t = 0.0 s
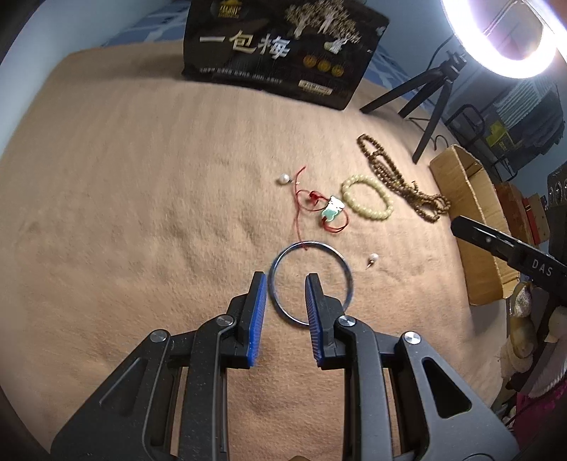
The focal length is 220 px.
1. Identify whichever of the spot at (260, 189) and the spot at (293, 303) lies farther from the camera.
The spot at (260, 189) is the farther one.
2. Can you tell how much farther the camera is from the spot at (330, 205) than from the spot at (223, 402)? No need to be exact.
Looks like 16 centimeters.
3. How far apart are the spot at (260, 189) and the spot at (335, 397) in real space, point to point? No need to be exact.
Looks like 19 centimeters.
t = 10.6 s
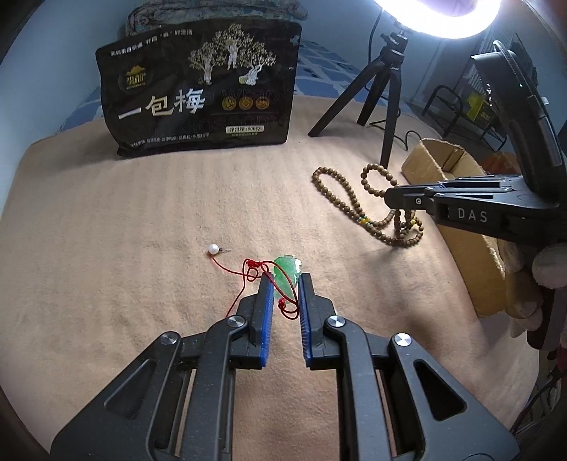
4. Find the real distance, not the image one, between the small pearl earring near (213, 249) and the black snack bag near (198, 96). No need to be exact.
Looks like 18 centimeters.
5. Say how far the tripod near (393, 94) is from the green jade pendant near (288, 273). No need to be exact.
Roughly 27 centimeters.
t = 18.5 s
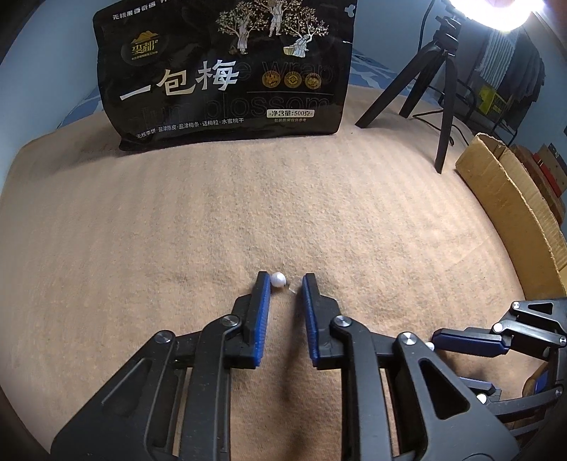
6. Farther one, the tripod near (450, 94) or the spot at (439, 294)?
It would be the tripod near (450, 94).
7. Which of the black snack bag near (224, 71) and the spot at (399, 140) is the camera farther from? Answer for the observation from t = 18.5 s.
The farther one is the spot at (399, 140).
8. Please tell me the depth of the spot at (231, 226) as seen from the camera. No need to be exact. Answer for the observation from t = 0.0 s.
That's 17 centimeters.
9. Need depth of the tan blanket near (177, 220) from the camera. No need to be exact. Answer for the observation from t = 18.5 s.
Roughly 14 centimeters.
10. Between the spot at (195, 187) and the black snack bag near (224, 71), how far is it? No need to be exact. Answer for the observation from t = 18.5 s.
The distance is about 11 centimeters.
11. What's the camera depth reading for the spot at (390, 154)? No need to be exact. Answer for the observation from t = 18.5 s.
Its depth is about 22 centimeters.
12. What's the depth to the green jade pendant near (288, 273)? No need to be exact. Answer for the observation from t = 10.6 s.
I'd say 13 centimeters.
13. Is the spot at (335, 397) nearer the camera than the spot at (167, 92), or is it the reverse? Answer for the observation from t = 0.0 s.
The spot at (335, 397) is closer to the camera.
